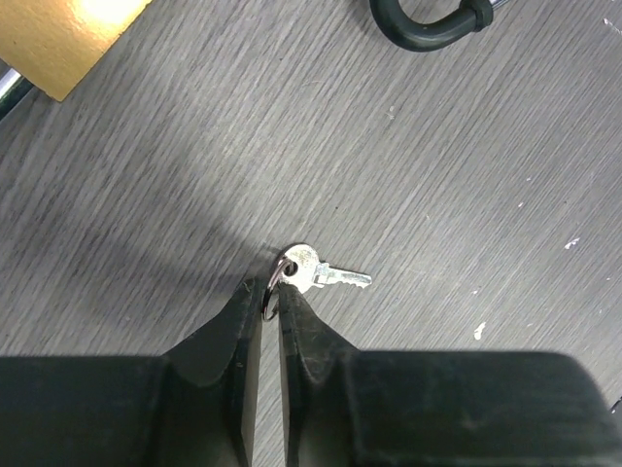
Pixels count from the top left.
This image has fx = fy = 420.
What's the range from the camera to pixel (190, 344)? 0.084 m
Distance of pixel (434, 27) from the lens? 0.124 m
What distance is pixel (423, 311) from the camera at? 0.197 m
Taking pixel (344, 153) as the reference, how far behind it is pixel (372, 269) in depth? 0.027 m
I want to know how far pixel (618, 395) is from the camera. 0.326 m
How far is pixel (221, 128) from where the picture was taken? 0.125 m
